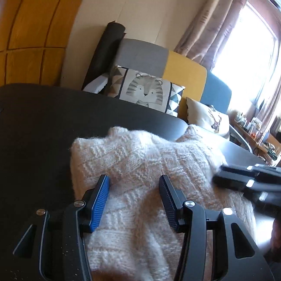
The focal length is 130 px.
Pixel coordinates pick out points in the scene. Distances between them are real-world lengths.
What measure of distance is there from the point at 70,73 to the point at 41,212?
4.329 feet

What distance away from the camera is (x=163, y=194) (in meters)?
0.107

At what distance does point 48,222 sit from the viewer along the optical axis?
0.192ft

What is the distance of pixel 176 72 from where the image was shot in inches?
35.09

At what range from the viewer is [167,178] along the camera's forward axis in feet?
0.380

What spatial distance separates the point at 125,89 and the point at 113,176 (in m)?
0.755

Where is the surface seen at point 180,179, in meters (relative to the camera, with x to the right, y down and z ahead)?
(0.043, 0.041, 0.135)

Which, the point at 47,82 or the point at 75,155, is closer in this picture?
the point at 75,155

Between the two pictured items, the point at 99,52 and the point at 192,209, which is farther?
the point at 99,52

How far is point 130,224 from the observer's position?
98 millimetres

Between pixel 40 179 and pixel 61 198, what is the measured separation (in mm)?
42

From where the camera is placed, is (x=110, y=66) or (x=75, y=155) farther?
(x=110, y=66)

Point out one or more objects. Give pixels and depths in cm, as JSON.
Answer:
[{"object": "dark worktop", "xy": [27, 129], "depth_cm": 19.1}, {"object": "white knitted sweater", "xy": [146, 172], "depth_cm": 13.2}]

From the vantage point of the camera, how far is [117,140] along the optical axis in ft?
0.519

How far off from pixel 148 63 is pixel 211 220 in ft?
3.260

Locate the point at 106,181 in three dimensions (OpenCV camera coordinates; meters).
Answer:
(-0.030, 0.036, 0.110)

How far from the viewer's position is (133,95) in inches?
31.39

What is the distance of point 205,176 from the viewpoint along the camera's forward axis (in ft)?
0.463
